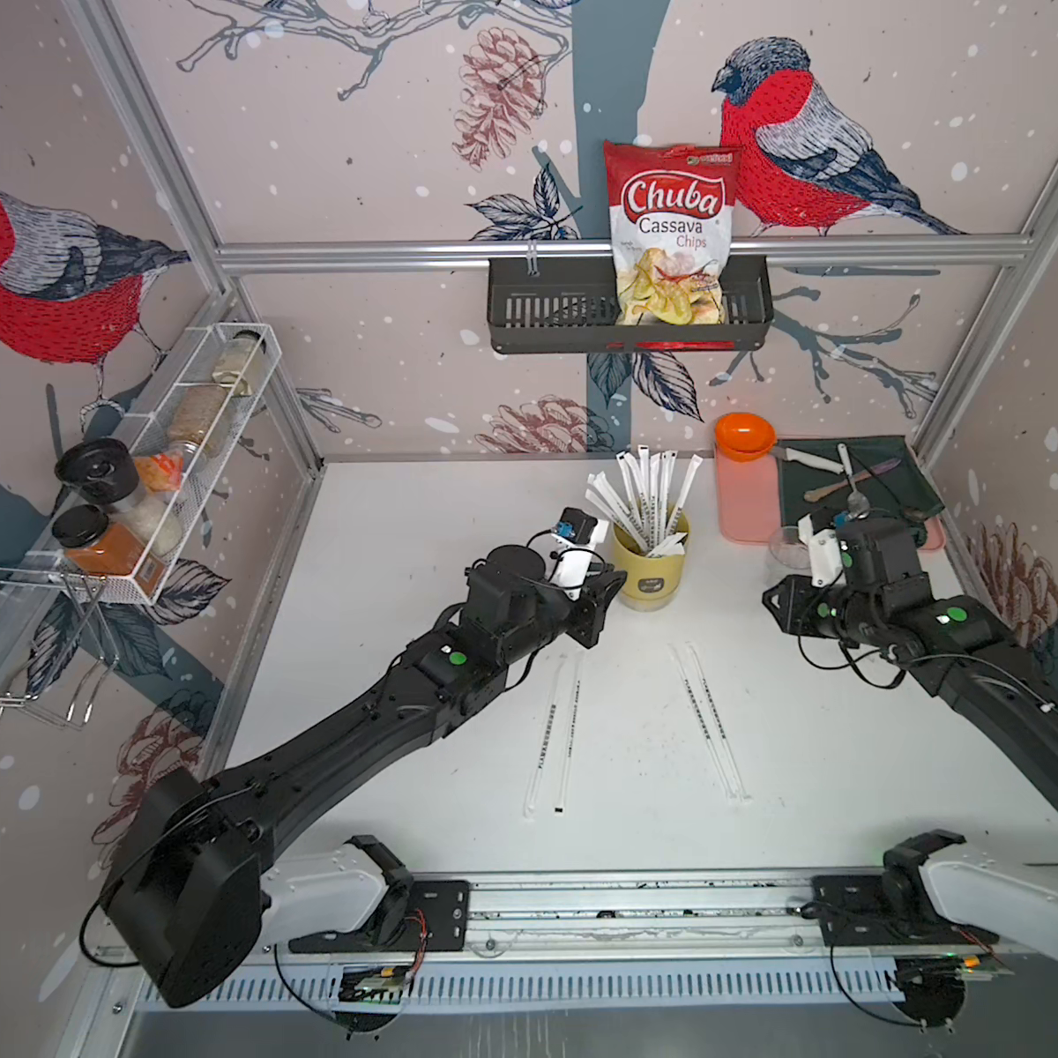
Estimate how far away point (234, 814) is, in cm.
42.5
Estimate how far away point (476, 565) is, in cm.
58.2
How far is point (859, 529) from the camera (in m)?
0.62
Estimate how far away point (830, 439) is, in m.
1.24
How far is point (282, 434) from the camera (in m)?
1.19
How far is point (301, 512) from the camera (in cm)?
122.3
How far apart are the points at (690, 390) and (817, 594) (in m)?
0.59
